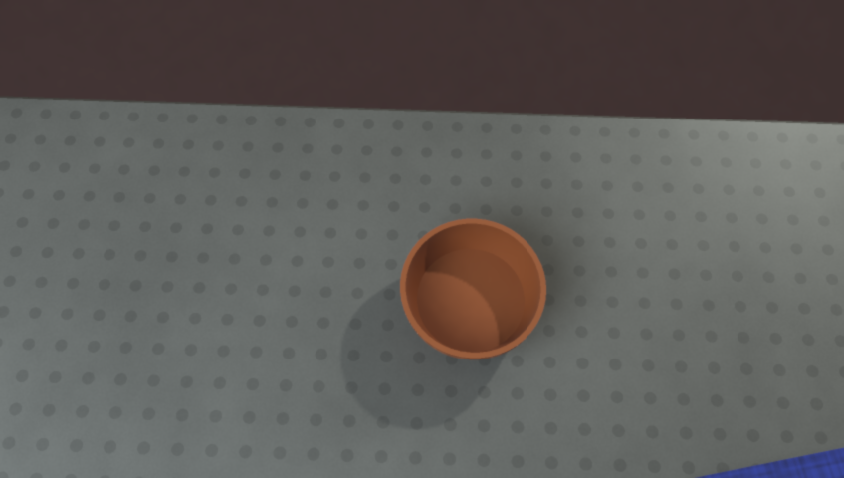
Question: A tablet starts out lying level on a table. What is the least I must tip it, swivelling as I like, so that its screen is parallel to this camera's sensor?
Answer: 21 degrees

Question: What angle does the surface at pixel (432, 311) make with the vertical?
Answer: 90 degrees

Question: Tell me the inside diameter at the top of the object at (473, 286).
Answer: 2 inches

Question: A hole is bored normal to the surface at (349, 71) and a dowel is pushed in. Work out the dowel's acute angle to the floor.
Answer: 90 degrees

